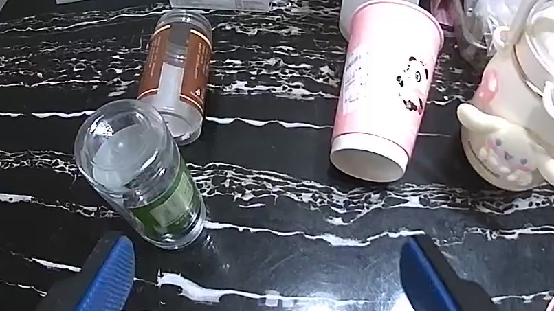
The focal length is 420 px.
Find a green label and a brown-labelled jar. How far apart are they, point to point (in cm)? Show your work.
Green label: pixel (167, 207), depth ≈ 25.9 cm
Brown-labelled jar: pixel (176, 73), depth ≈ 35.4 cm
Difference in the image plane ≈ 9.6 cm
Depth difference = 35.4 − 25.9 = 9.5 cm
Distance = √(difference in the image plane² + depth difference²) = √(9.6² + 9.5²) = 13.5 cm
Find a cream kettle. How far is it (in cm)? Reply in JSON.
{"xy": [543, 95], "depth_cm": 23.4}
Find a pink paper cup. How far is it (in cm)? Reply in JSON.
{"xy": [382, 88], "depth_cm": 31.6}
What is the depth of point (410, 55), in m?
0.33
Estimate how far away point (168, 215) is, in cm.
26.6
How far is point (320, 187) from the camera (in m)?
0.35
